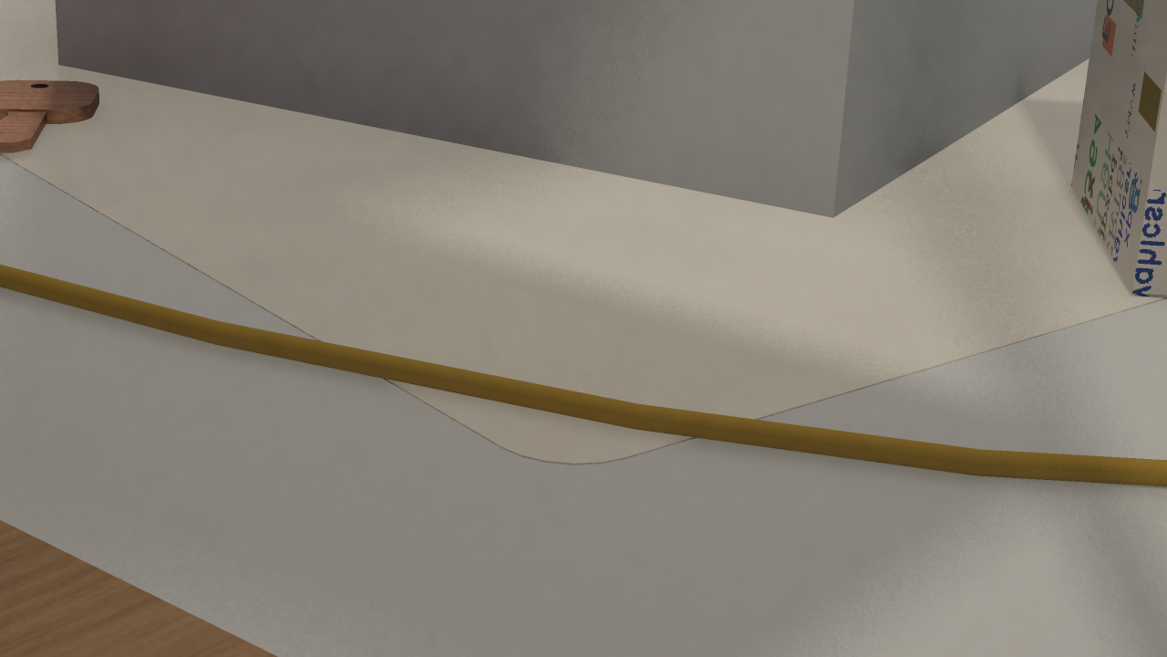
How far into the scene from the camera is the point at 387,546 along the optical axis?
0.231 m

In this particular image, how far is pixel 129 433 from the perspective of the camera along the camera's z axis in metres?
0.258

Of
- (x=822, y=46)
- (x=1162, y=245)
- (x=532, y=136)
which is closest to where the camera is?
(x=1162, y=245)

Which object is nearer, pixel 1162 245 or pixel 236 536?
pixel 236 536

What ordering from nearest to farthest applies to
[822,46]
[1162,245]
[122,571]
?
[122,571], [1162,245], [822,46]

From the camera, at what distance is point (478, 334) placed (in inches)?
11.77

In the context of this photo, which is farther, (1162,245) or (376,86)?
(376,86)

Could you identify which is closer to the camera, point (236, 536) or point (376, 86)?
point (236, 536)

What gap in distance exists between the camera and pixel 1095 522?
0.246 metres

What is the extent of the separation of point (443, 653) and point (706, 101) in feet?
0.617

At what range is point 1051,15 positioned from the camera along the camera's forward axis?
1.558ft

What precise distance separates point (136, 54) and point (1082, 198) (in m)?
0.217

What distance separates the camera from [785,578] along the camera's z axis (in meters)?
0.228

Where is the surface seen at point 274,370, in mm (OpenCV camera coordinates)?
(-46, 6, 282)

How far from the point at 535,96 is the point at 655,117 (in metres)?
0.028

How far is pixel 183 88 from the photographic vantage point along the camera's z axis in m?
0.439

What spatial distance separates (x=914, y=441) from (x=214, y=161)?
0.180 meters

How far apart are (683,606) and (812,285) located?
11.9cm

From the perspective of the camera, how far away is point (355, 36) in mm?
410

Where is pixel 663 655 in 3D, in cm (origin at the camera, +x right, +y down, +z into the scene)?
(0.9, 3.6, 20.9)

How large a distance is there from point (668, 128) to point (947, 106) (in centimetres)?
7.3

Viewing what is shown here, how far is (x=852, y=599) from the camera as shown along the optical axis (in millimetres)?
224

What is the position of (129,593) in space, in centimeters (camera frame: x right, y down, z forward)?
(-4.4, 2.6, 18.4)
